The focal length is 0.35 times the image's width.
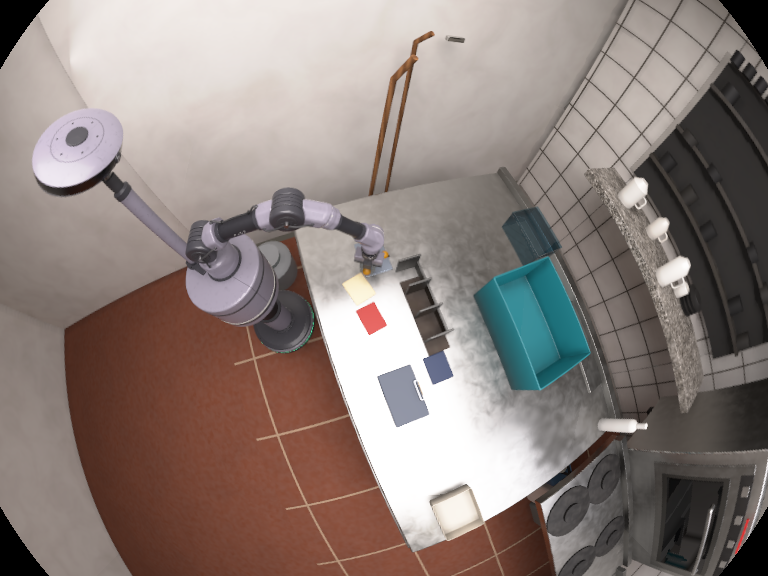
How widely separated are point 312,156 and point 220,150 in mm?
582

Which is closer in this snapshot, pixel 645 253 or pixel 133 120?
pixel 133 120

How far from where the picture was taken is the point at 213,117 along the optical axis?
95.0 centimetres

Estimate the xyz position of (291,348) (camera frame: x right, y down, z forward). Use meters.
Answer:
(-0.607, 0.397, 1.647)

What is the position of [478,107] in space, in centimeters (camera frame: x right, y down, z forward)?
(66.2, -126.5, 148.8)

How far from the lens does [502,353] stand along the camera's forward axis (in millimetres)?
1043

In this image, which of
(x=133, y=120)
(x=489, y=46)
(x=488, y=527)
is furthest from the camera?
(x=488, y=527)

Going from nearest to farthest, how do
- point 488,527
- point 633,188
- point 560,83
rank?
point 633,188 → point 560,83 → point 488,527

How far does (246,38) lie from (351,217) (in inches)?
40.33

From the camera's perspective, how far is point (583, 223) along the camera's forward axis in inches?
74.15

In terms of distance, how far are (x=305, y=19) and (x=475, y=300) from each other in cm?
149.2

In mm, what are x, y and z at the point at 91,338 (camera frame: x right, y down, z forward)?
(-3240, 559, 1614)

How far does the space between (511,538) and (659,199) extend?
2.876m

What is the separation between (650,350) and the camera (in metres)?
1.395

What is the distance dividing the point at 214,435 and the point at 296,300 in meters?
1.303

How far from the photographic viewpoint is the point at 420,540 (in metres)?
0.776

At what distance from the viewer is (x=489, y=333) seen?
1.112 m

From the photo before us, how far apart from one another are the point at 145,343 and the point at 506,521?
3.539 m

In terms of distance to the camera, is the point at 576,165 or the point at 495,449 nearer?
the point at 495,449

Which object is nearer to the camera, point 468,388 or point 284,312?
point 468,388

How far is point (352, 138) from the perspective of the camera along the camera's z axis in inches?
58.31

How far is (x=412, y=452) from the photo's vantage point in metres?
0.927

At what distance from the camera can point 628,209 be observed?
3.438ft
